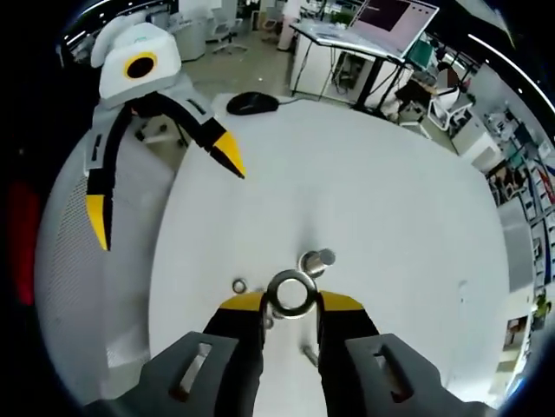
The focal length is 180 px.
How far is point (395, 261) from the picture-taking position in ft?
0.821

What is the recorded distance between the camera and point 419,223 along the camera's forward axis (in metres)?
0.288

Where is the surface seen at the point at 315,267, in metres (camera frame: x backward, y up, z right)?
(-0.194, -0.060, 0.033)

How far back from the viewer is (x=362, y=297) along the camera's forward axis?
0.222 metres

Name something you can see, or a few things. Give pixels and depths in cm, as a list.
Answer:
- large washer [290,294]: 21.6 cm
- computer mouse [252,104]: 32.6 cm

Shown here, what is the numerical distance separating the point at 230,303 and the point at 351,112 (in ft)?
1.563

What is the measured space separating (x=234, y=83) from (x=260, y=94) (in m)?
1.886

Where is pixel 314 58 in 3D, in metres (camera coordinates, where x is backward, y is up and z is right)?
(-1.270, 1.443, 0.276)

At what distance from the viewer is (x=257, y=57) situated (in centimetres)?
209.9

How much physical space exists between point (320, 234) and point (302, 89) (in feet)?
6.307

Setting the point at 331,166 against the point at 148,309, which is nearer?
the point at 148,309

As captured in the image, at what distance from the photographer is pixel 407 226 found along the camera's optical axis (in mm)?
281

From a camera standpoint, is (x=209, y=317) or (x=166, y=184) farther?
(x=166, y=184)

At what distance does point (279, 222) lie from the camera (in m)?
0.254

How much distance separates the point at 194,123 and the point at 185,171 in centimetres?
14.3

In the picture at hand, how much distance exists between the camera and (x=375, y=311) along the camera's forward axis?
21.5cm

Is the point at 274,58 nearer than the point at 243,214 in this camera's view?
No

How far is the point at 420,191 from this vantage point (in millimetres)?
323
